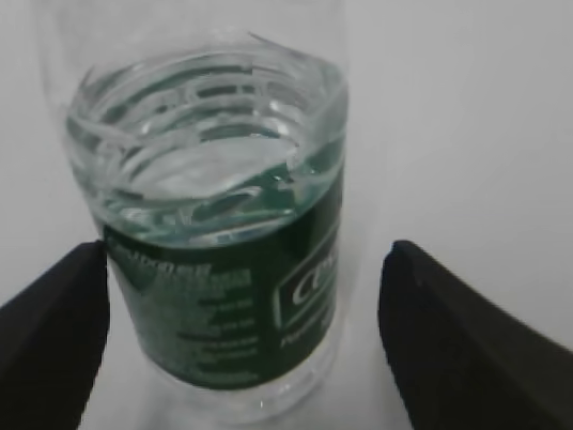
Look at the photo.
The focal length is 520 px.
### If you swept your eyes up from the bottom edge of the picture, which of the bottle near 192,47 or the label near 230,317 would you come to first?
The label

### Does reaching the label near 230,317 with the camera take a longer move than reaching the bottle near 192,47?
No

